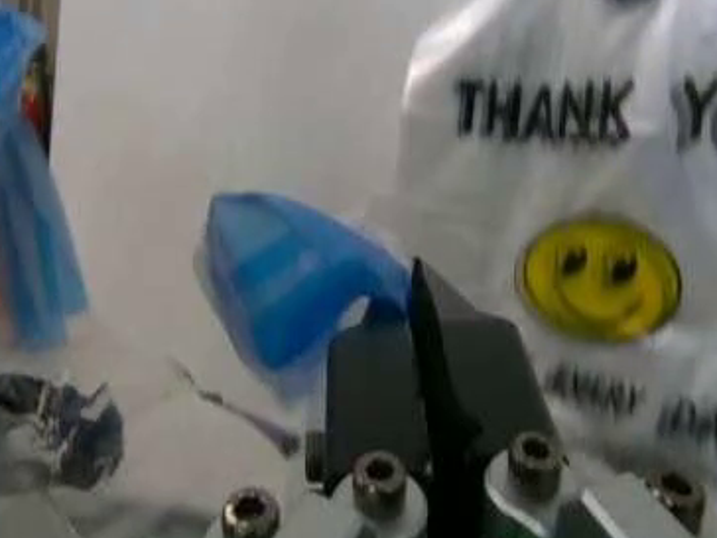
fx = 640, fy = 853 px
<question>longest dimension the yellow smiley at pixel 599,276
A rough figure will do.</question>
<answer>0.10 m</answer>
